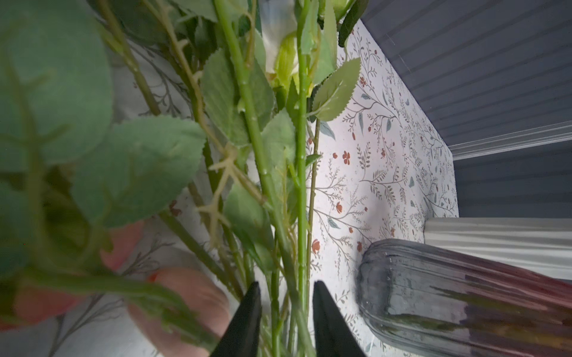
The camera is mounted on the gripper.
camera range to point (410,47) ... 406 mm
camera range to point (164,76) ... 121 mm
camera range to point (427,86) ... 488 mm
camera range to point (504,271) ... 159 mm
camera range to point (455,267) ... 175 mm
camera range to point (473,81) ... 459 mm
